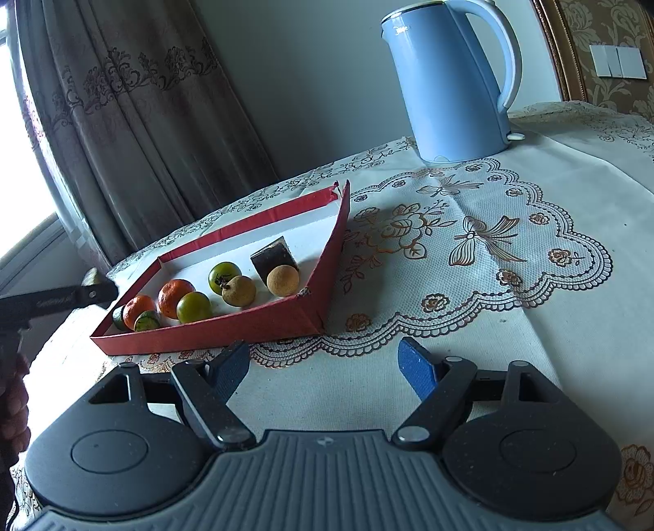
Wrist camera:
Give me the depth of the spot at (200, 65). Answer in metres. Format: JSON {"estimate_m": 1.058}
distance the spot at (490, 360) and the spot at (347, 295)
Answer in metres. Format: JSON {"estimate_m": 0.119}
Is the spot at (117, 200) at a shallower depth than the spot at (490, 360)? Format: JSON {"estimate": false}
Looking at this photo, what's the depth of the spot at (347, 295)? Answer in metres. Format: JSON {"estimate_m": 0.227}
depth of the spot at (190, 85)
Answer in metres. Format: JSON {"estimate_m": 1.028}
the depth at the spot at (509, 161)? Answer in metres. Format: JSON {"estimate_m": 0.307}
